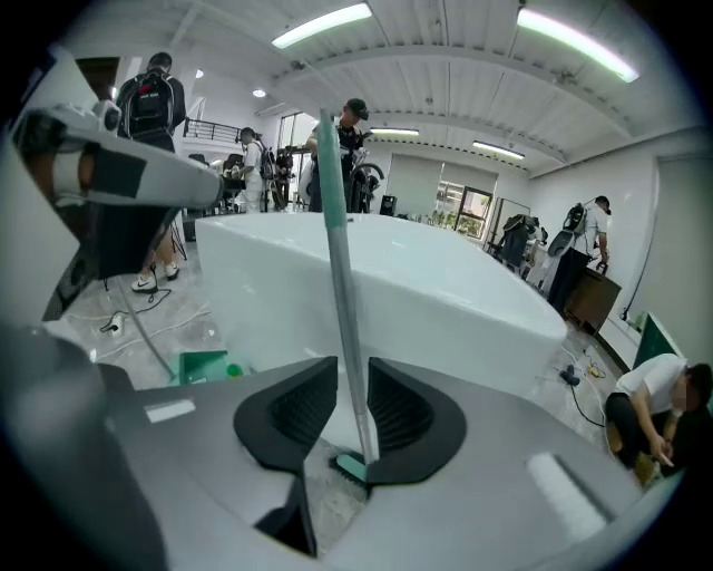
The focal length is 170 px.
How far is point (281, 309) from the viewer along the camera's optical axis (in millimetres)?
242

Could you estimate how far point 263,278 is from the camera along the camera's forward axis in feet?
0.776

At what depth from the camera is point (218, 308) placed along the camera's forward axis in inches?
15.38

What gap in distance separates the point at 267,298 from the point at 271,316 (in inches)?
1.34

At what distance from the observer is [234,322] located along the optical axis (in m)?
0.367

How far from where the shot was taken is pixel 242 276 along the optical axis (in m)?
0.266

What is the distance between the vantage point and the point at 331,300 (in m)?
0.187

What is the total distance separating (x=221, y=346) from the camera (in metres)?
0.636

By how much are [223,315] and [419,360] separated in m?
0.488

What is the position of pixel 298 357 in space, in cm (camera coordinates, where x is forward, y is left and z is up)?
(27.5, 10.0, -12.9)

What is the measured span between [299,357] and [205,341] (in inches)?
28.70

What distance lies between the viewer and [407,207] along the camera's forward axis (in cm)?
508.8

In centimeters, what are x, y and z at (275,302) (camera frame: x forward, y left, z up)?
(24.2, 12.0, -2.8)

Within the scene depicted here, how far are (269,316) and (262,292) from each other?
44mm

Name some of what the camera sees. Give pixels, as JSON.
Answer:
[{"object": "handle", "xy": [333, 222]}]
